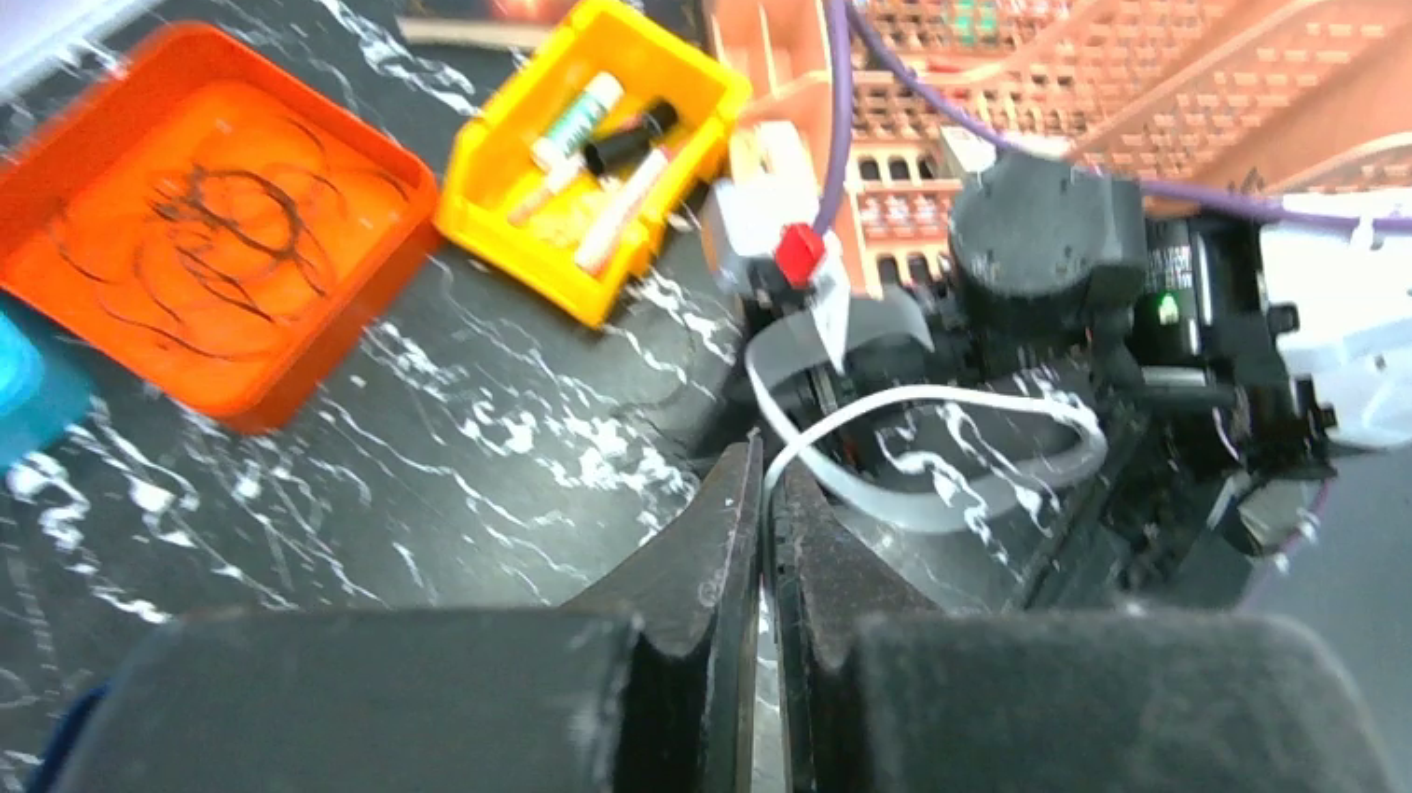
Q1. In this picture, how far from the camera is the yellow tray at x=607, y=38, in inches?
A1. 21.0 in

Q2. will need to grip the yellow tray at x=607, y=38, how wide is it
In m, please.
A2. 0.126 m

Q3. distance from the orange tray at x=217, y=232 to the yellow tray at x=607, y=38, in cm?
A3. 27.3 cm

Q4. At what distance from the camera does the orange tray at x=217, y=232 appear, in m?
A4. 0.495 m

